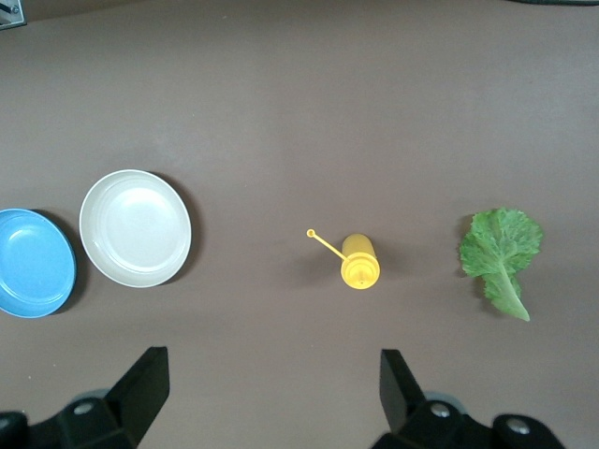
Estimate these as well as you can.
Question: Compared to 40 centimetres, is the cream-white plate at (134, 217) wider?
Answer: no

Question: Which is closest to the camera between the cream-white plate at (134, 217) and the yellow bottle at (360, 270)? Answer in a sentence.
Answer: Looking at the cream-white plate at (134, 217) and the yellow bottle at (360, 270), the camera sits closer to the yellow bottle.

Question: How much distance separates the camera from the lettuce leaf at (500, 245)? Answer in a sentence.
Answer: The lettuce leaf at (500, 245) appears at a camera distance of 53.7 centimetres.

